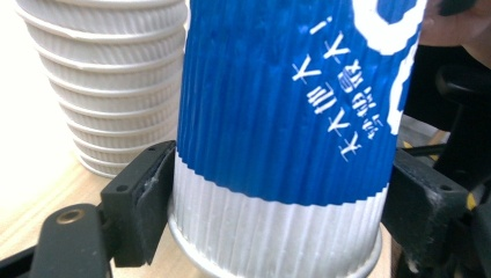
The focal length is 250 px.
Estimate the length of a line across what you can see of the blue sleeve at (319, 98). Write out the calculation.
Actual size ≈ 5.0 cm
Opposite edges: (183, 85), (402, 106)
Size in the image = sqrt((402 - 183)^2 + (106 - 85)^2) = 220 px
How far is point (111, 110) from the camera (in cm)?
13.3
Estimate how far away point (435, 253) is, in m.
0.064
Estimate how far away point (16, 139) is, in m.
0.180
